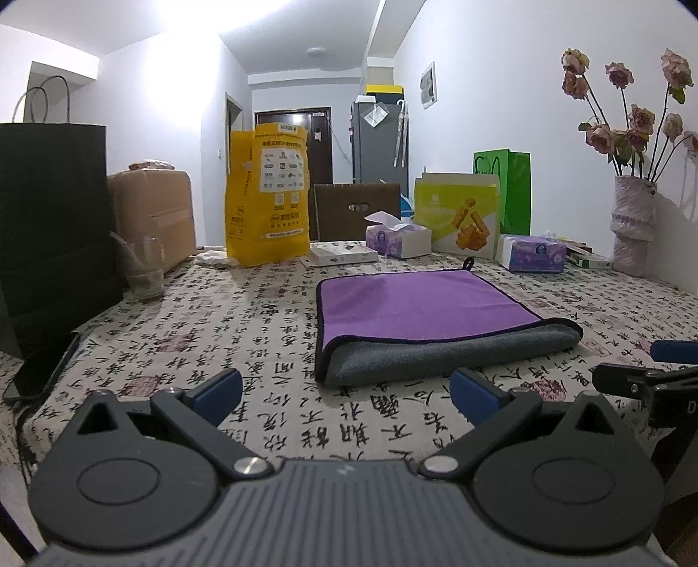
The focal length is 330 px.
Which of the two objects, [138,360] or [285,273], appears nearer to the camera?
[138,360]

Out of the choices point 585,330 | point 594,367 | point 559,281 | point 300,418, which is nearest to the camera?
point 300,418

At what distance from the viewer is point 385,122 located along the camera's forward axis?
9.721 feet

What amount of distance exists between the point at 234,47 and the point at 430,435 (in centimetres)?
420.8

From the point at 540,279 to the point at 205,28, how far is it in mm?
3416

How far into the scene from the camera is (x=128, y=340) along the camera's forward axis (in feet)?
1.118

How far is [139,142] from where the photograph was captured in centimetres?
236.1

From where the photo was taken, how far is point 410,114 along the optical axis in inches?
111.42

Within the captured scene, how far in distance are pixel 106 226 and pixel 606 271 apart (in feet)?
3.381

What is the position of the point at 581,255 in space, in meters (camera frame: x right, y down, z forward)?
(0.576, -0.088, 0.648)

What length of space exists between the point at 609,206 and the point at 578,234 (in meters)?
0.189

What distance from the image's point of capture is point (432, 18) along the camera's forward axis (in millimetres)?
1784

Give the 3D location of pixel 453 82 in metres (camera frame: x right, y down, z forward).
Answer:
(0.684, -1.346, 1.709)

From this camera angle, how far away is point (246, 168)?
2.046ft

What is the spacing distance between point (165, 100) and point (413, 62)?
233.2 cm

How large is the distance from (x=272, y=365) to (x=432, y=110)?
8.293ft

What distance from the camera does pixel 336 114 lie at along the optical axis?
4376 millimetres

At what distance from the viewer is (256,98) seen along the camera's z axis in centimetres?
420.3

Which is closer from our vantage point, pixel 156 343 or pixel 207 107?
pixel 156 343

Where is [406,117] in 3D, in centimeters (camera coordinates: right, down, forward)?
(59.6, -174.9, 293.2)

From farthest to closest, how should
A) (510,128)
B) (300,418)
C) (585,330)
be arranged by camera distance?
1. (510,128)
2. (585,330)
3. (300,418)

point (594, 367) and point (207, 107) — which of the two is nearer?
point (594, 367)

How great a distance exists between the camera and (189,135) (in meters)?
2.431
